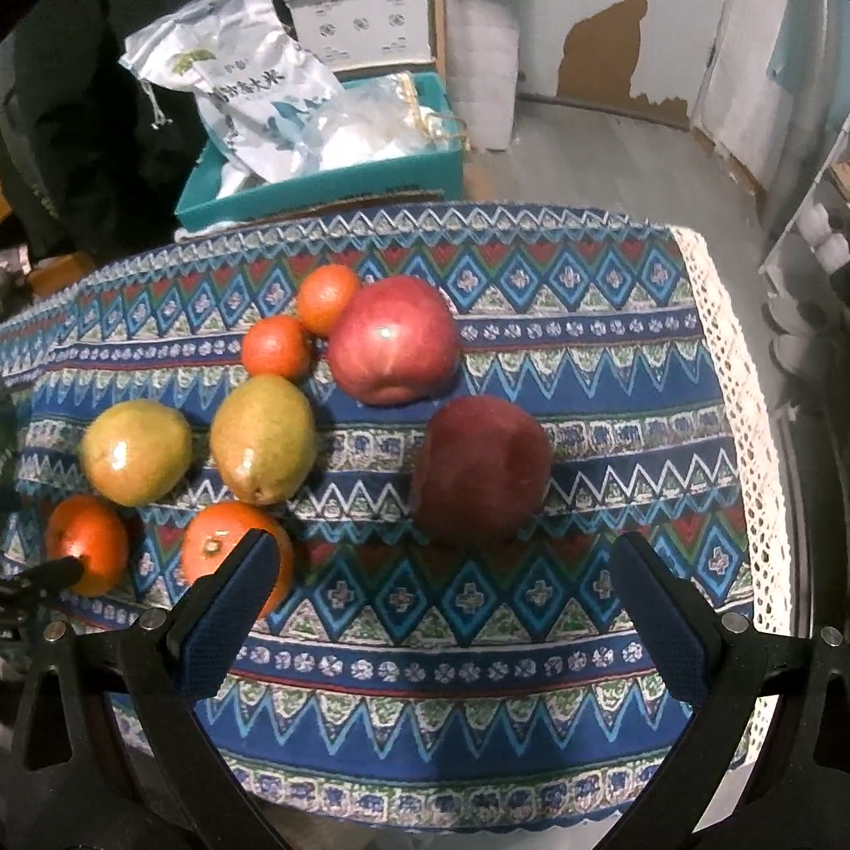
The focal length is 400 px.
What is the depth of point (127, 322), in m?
0.272
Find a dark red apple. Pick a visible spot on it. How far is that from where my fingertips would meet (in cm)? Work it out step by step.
Where the fingertips would meet: pixel (448, 534), depth ≈ 12.9 cm
Dark red apple: pixel (394, 337), depth ≈ 19.0 cm
Ahead = object depth − fingertip depth = 19.0 − 12.9 = 6.1 cm
Right of the fingertips ≈ -2.5 cm
Down from the fingertips ≈ -7.7 cm
Straight-line distance = √(ahead² + right² + down²) = √(6.1² + (-2.5)² + (-7.7)²) = 10.1 cm
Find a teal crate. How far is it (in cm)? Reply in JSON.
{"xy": [430, 169], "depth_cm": 38.0}
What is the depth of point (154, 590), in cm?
19.7
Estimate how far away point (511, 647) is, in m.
0.186
